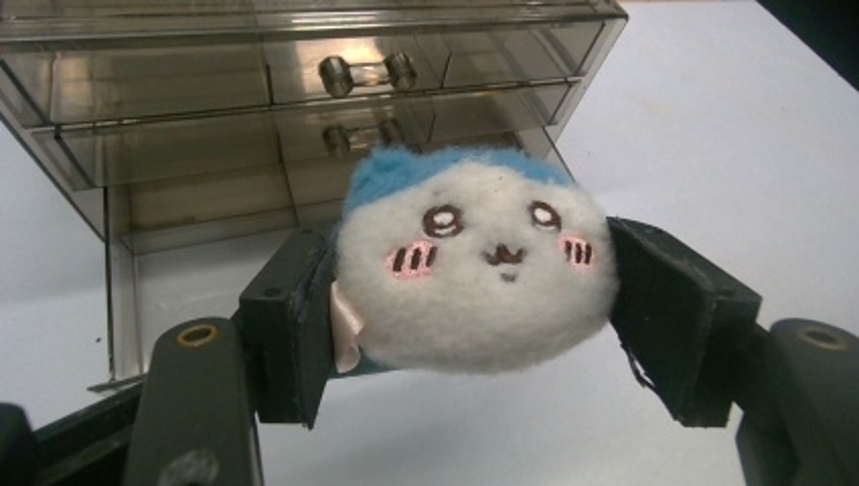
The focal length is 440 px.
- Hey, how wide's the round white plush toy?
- 5.3 centimeters
